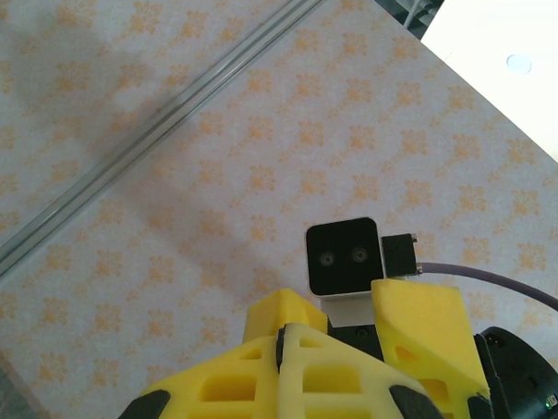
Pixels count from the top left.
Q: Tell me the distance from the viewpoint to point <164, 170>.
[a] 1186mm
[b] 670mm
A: b
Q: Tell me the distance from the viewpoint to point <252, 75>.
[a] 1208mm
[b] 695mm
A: b
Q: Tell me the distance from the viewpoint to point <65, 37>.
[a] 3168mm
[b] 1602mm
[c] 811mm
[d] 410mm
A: d
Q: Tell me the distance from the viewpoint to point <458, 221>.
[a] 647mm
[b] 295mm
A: a
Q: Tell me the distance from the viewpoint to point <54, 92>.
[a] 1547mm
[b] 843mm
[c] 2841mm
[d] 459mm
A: d
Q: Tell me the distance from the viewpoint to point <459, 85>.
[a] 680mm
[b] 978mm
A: a
